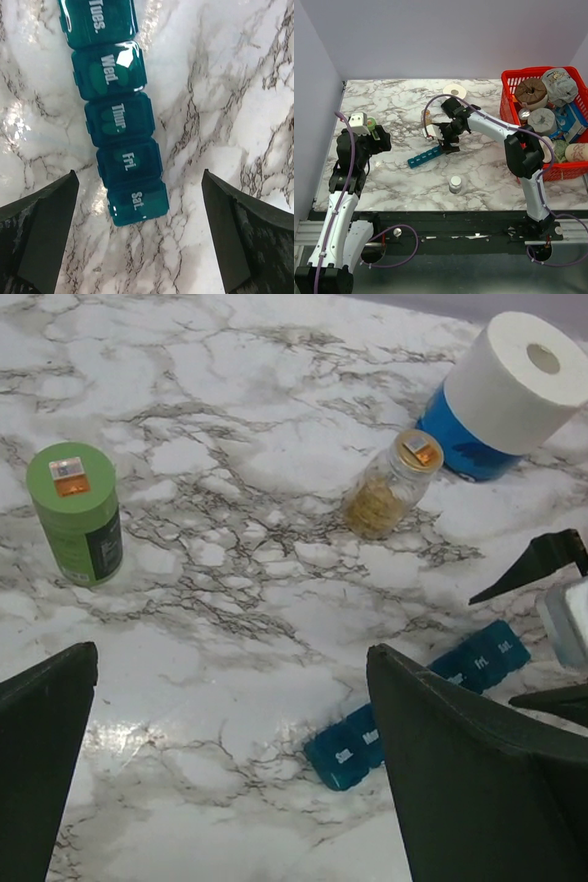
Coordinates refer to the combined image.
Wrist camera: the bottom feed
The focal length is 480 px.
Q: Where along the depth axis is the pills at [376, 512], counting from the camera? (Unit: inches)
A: About 15.5 inches from the camera.
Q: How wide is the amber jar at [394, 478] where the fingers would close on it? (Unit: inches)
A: Just about 1.9 inches.
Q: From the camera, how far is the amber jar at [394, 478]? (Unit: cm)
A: It's roughly 36.1 centimetres from the lens.
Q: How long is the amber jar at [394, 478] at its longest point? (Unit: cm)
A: Probably 9.7 centimetres.
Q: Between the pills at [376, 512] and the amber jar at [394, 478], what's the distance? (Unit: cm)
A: About 3.9 centimetres.
